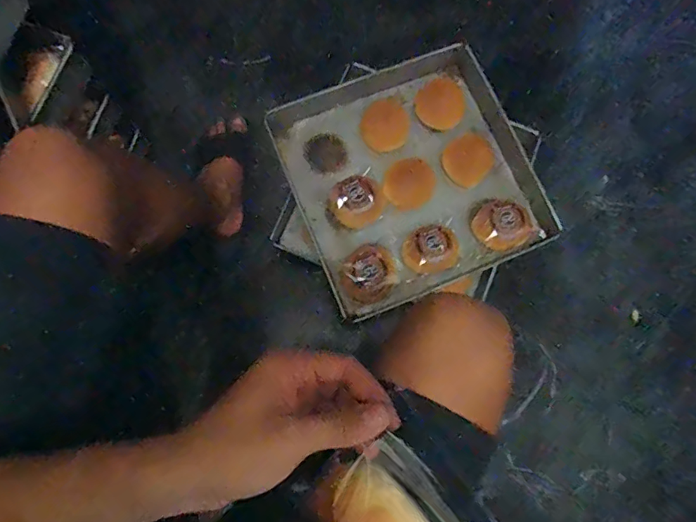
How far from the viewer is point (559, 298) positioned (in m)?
0.996

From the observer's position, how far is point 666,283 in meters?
0.885

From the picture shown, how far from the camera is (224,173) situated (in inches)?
36.08

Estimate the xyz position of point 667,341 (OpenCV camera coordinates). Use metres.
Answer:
(0.585, 0.148, 0.852)

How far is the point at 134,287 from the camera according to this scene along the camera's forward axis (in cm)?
88.5

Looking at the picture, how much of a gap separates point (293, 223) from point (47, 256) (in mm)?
439

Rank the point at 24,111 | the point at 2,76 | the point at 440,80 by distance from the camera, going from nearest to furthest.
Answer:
1. the point at 2,76
2. the point at 24,111
3. the point at 440,80

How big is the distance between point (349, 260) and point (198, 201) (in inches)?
13.01

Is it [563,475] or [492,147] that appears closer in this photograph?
[563,475]

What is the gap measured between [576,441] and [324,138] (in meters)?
0.752

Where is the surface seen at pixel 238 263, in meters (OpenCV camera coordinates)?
(-0.220, 0.006, 0.934)

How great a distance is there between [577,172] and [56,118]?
0.986 metres

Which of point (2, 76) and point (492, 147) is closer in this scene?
point (2, 76)

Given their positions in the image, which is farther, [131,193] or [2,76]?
[131,193]

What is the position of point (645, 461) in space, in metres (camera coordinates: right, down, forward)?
(0.502, 0.338, 0.786)

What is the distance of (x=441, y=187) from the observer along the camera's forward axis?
94.3 centimetres

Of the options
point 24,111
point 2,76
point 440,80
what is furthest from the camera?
point 440,80

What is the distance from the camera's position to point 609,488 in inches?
31.38

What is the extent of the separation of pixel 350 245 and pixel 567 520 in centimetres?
61.9

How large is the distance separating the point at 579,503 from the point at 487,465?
0.562ft

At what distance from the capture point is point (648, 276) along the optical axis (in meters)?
0.912

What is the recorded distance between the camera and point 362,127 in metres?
0.938

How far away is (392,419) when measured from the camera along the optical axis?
0.291m
